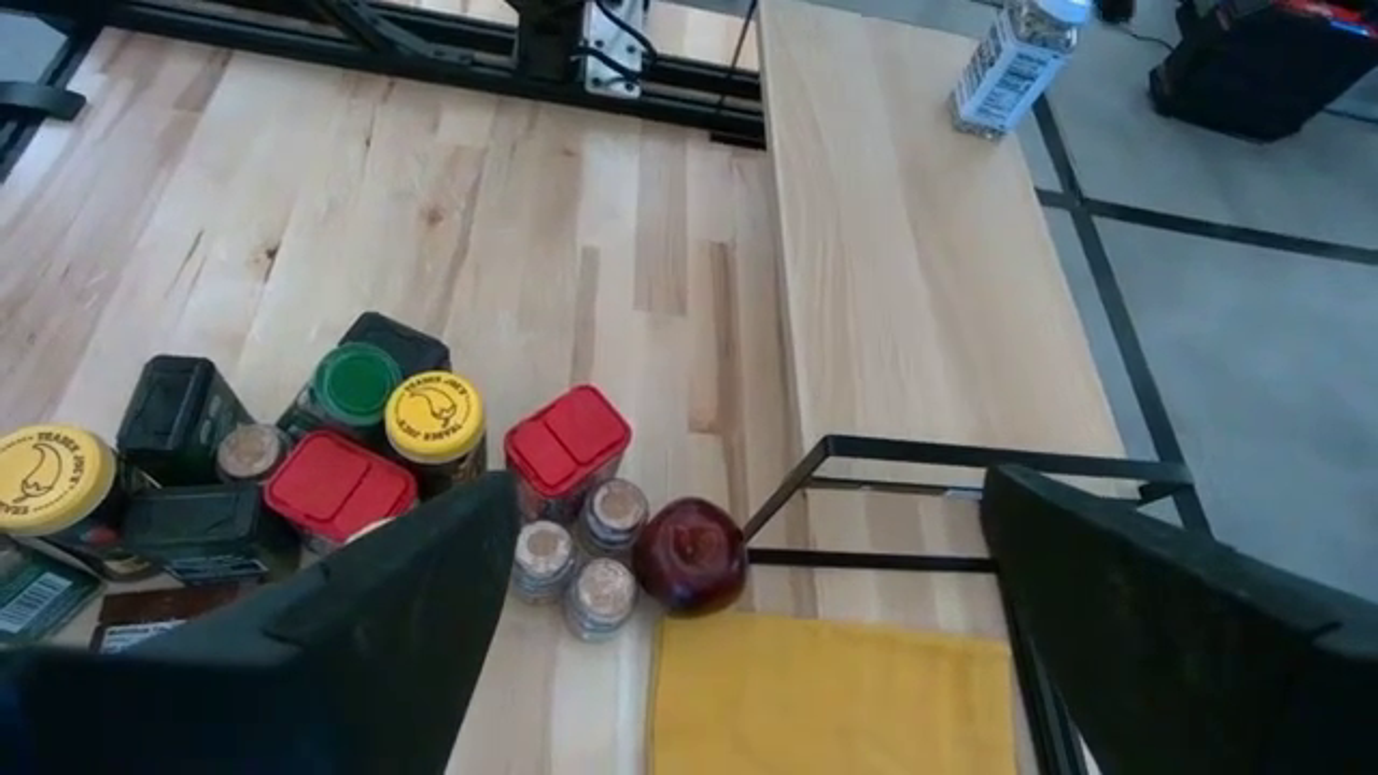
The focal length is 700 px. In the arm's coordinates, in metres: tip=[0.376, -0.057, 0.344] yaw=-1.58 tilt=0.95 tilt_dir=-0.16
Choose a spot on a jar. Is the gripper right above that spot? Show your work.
Jar: at (69, 485)
Where the gripper would land: (581, 741)
Gap right in the image ≈ -0.250 m
Gap up in the image ≈ 0.089 m
Image right, in the arm's axes = (cos(yaw), sin(yaw)) = (cos(-1.58), sin(-1.58)) = (-0.009, -1.000)
Image up, in the arm's axes = (-sin(yaw), cos(yaw)) = (1.000, -0.009)
Move = gap right × image right + gap up × image up = -0.250 × (-0.009, -1.000) + 0.089 × (1.000, -0.009) = (0.091, 0.249) m
New position = tip + move = (0.376, -0.057) + (0.091, 0.249) = (0.467, 0.192) m
Length of the move = √(0.091² + 0.249²) = 0.265 m
Lined up (within 0.02 m)? 0.265 ≥ 0.02, so no
